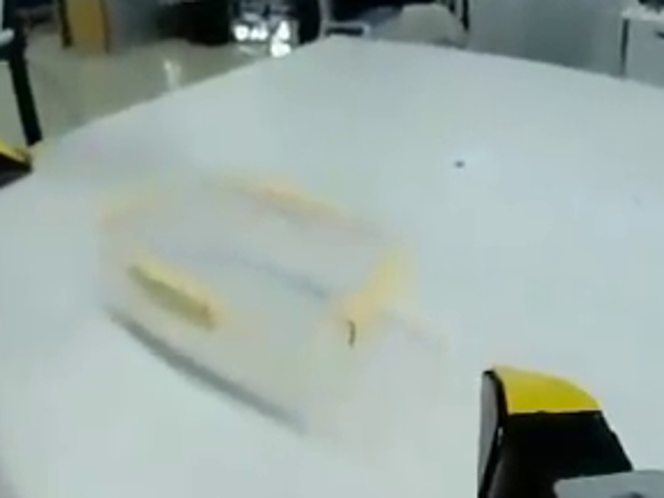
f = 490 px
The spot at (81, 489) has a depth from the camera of twenty-one centimetres.
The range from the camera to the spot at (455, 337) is thirty-two centimetres.
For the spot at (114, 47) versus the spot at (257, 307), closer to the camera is the spot at (257, 307).
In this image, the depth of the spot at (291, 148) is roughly fifty-seven centimetres.
